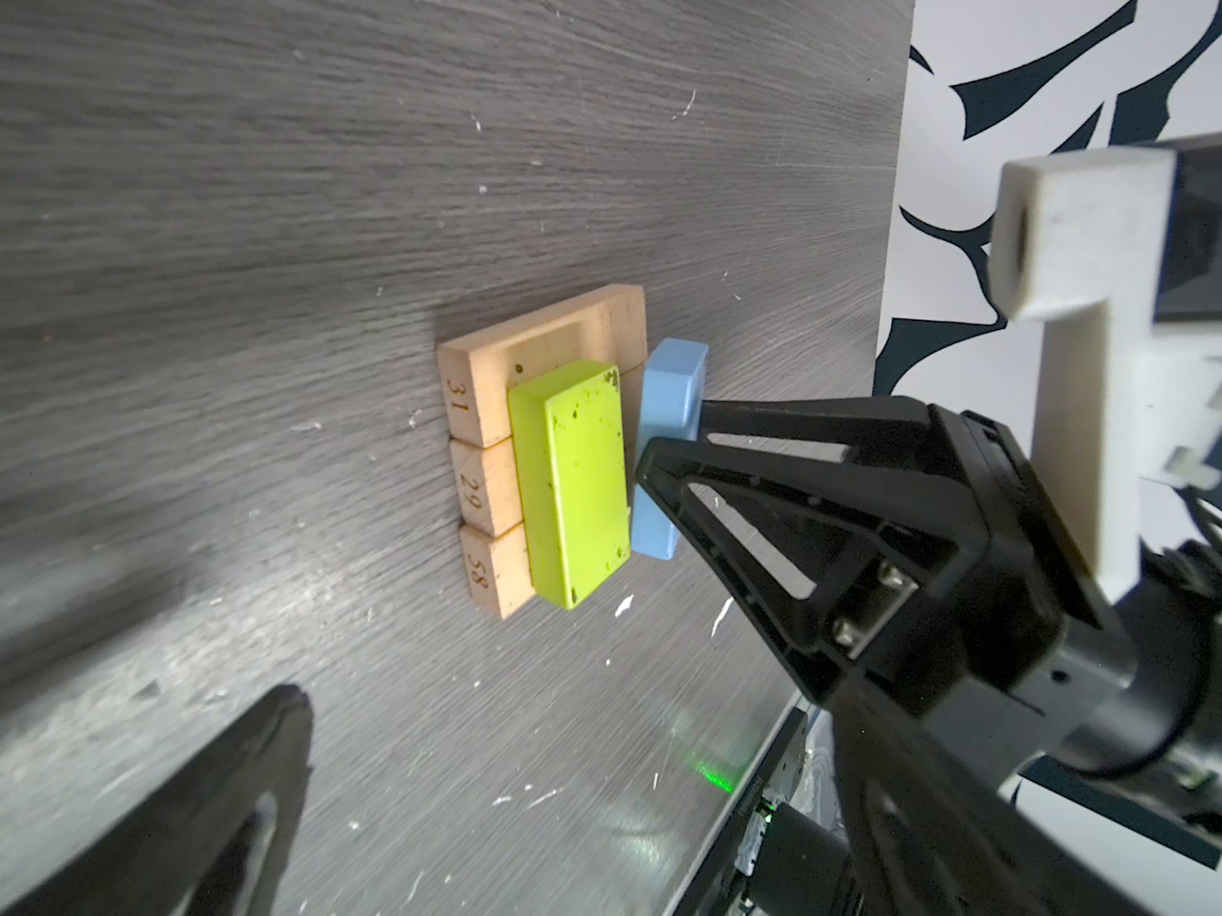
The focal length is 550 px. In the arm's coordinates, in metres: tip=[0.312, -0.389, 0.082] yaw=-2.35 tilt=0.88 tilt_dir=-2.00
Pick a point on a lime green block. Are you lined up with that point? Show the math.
Lime green block: at (564, 407)
Spot straight below the gripper: (361, 585)
Offset right in the image ~ 0.041 m
Offset up in the image ~ 0.041 m
Image right, in the arm's axes = (cos(yaw), sin(yaw)) = (cos(-2.35), sin(-2.35)) = (-0.703, -0.711)
Image up, in the arm's axes = (-sin(yaw), cos(yaw)) = (0.711, -0.703)
Move = offset right * image right + offset up * image up = 0.041 * (-0.703, -0.711) + 0.041 * (0.711, -0.703) = (0.000, -0.058) m
New position = tip + move = (0.312, -0.389) + (0.000, -0.058) = (0.312, -0.447) m
Length of the move = sqrt(0.000**2 + (-0.058)**2) = 0.058 m
Lined up (within 0.02 m)? 0.058 >= 0.02, so no
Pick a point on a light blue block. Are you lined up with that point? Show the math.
Light blue block: at (673, 369)
Spot straight below the gripper: (361, 585)
Offset right in the image ~ 0.071 m
Offset up in the image ~ 0.048 m
Image right, in the arm's axes = (cos(yaw), sin(yaw)) = (cos(-2.35), sin(-2.35)) = (-0.703, -0.711)
Image up, in the arm's axes = (-sin(yaw), cos(yaw)) = (0.711, -0.703)
Move = offset right * image right + offset up * image up = 0.071 * (-0.703, -0.711) + 0.048 * (0.711, -0.703) = (-0.016, -0.084) m
New position = tip + move = (0.312, -0.389) + (-0.016, -0.084) = (0.296, -0.473) m
Length of the move = sqrt((-0.016)**2 + (-0.084)**2) = 0.086 m
Lined up (within 0.02 m)? 0.086 >= 0.02, so no
